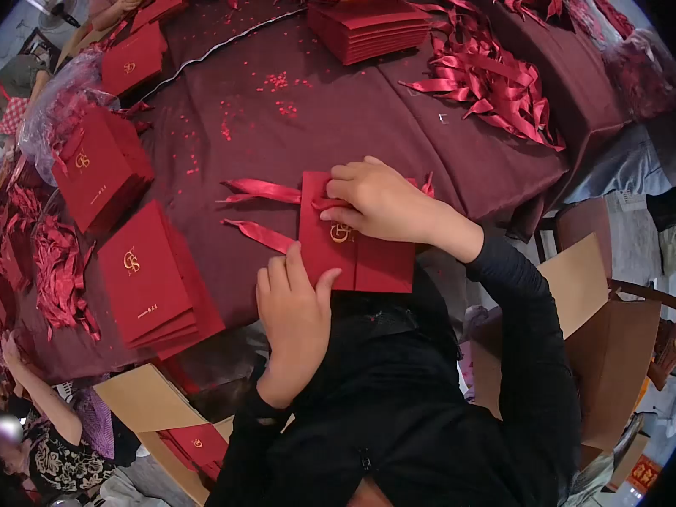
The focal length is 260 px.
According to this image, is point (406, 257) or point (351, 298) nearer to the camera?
point (406, 257)

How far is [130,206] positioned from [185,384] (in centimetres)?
97.6

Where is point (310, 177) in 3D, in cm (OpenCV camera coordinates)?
(-3.1, -8.9, 29.3)

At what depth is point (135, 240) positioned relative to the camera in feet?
0.82

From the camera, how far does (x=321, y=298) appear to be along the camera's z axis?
0.930 ft

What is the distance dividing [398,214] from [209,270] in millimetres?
237

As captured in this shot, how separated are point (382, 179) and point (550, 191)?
0.43 meters

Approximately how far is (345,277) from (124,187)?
32.5 cm

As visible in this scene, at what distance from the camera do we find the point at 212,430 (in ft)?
1.35

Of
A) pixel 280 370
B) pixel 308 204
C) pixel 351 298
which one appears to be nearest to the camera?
pixel 280 370

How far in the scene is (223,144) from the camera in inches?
12.19

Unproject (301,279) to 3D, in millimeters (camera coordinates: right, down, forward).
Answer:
(-36, 25, 255)

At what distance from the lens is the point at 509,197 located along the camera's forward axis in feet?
1.02

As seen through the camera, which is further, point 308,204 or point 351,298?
point 351,298

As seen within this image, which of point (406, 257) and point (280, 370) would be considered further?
point (406, 257)

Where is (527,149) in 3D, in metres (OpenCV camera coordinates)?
(0.299, -0.162, 0.301)

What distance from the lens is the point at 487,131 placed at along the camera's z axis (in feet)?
1.00

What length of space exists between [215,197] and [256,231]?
7.7 cm

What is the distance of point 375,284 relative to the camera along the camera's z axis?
1.003ft

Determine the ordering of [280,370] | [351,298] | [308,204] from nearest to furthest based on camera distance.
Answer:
1. [280,370]
2. [308,204]
3. [351,298]

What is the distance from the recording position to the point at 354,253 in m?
0.31

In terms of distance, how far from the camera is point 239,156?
0.31 metres

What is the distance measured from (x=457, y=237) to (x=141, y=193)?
1.363ft
